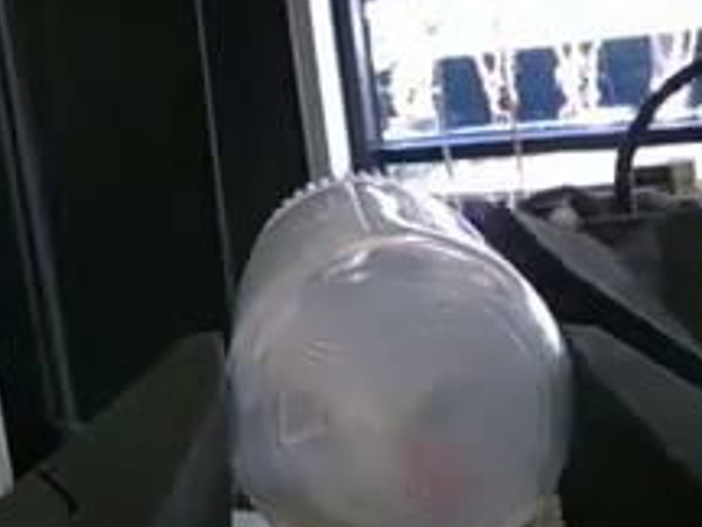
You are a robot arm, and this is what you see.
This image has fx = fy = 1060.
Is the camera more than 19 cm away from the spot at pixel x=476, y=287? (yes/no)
No.
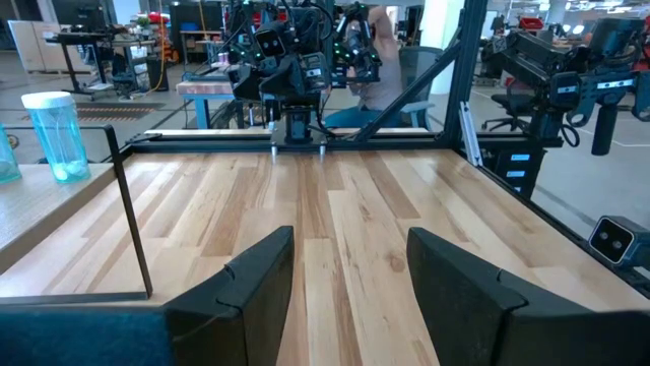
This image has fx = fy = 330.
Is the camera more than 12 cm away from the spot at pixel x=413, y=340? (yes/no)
Yes.
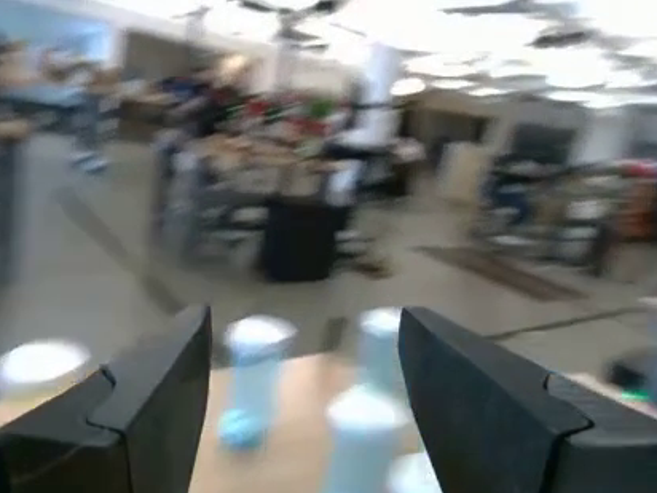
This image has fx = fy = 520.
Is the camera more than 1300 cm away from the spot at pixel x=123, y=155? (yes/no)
No.
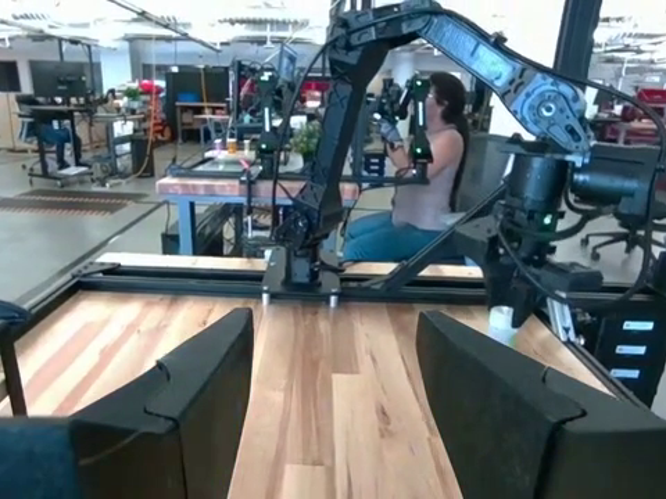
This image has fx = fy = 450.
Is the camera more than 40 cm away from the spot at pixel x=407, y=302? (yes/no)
Yes.
